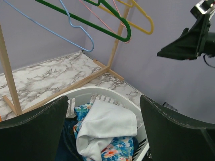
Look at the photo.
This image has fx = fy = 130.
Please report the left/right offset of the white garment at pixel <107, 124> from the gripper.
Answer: 0.4 cm to the right
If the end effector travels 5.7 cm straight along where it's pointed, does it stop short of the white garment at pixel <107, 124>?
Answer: Yes
